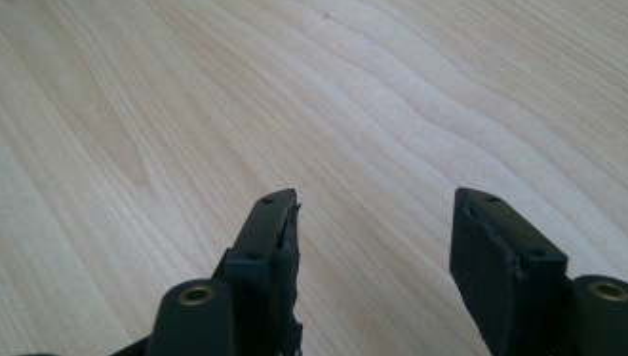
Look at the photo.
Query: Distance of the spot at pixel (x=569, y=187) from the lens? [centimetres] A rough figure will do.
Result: Its depth is about 15 centimetres.
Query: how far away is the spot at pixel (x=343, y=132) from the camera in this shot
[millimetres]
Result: Around 177 millimetres.
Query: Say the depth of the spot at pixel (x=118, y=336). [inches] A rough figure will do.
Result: About 6 inches.
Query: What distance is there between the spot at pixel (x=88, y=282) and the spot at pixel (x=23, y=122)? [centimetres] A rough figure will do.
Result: That's roughly 9 centimetres.
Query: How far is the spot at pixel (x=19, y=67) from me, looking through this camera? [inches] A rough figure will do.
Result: Close to 9 inches.
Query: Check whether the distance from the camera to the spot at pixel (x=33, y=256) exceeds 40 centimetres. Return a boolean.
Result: false
